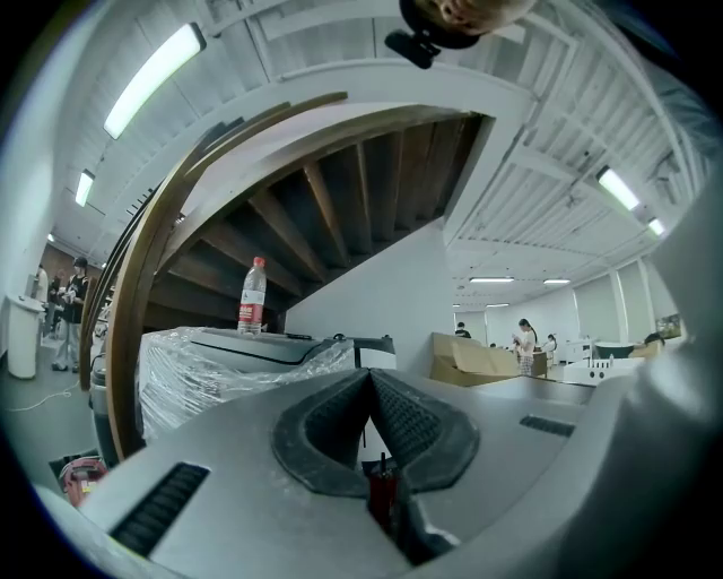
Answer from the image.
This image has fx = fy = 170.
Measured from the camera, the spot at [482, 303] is 4.5 meters away.
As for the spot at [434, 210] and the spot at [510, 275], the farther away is the spot at [510, 275].
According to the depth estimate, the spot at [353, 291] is 1.6 meters from the camera.
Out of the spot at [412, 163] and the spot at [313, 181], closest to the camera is the spot at [313, 181].
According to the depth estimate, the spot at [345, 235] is 1.4 meters from the camera.
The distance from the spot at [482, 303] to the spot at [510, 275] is 1.5 meters.
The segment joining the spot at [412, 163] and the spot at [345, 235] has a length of 0.7 meters.
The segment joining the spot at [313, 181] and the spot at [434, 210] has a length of 1.4 meters.
